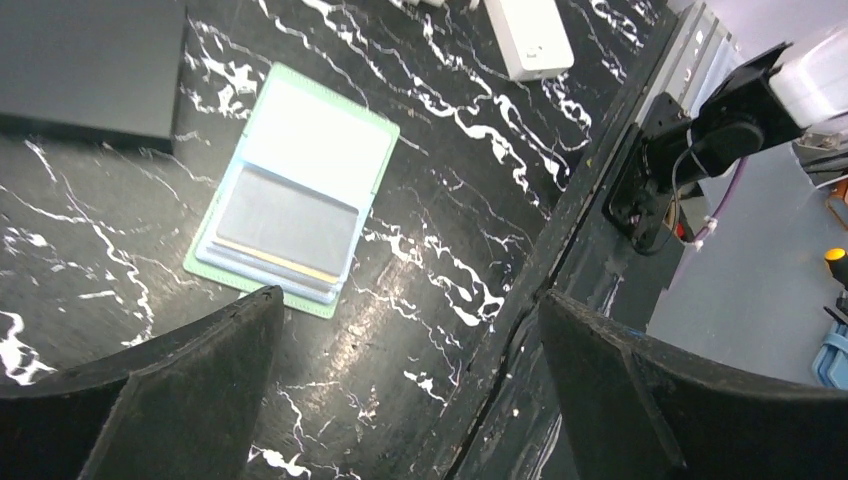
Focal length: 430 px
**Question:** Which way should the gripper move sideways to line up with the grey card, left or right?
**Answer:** left

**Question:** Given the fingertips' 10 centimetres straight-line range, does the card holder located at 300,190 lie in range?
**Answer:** no

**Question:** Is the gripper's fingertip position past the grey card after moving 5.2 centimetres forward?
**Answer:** no

